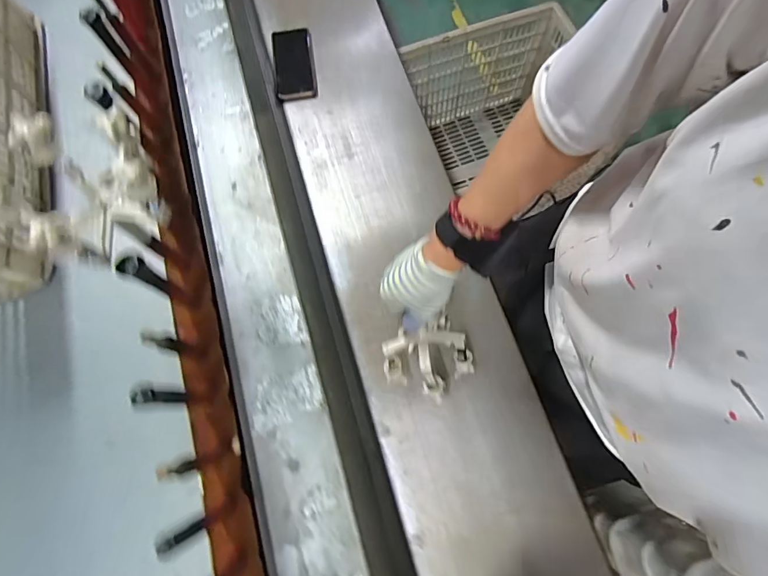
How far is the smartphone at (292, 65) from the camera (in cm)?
88.9
